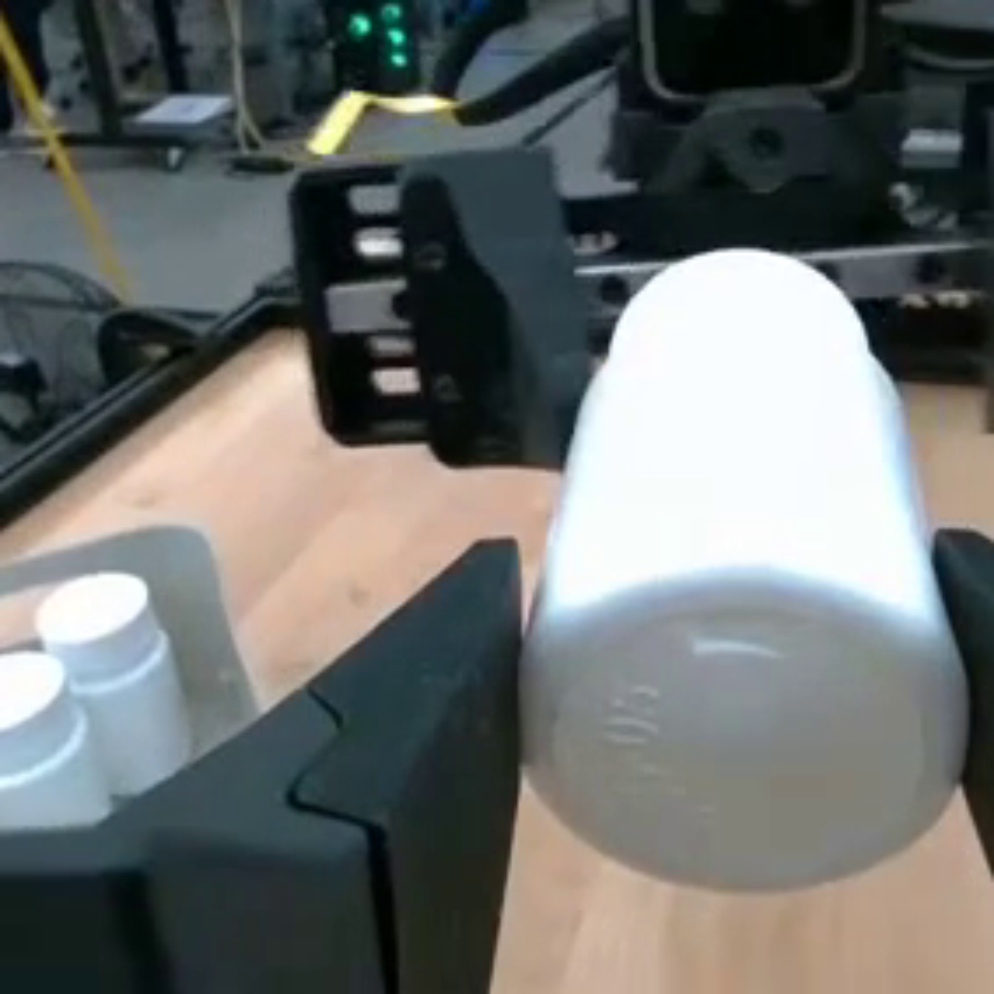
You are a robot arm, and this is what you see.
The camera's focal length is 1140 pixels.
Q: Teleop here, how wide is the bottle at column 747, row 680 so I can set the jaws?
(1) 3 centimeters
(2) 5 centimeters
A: 1
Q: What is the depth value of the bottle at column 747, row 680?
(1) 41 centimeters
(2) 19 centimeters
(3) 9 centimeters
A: 3
